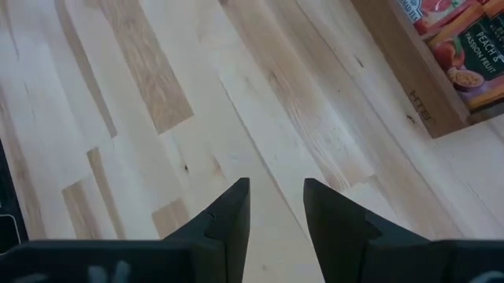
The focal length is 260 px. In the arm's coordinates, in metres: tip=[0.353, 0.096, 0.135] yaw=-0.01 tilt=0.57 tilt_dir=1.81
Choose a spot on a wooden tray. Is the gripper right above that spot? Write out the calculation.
Wooden tray: at (446, 117)
Spot straight below the gripper: (287, 190)
Gap right in the picture ~ 0.137 m
Gap up in the picture ~ 0.060 m
Picture right, in the arm's axes = (cos(yaw), sin(yaw)) = (cos(-0.01), sin(-0.01)) = (1.000, -0.010)
Picture up, in the arm's axes = (-sin(yaw), cos(yaw)) = (0.010, 1.000)
Move = gap right * picture right + gap up * picture up = 0.137 * (1.000, -0.010) + 0.060 * (0.010, 1.000) = (0.138, 0.059) m
Target = tip + move = (0.353, 0.096) + (0.138, 0.059) = (0.491, 0.155) m
Length of the move = sqrt(0.138**2 + 0.059**2) = 0.150 m
Lined up (within 0.02 m)? 0.150 >= 0.02, so no
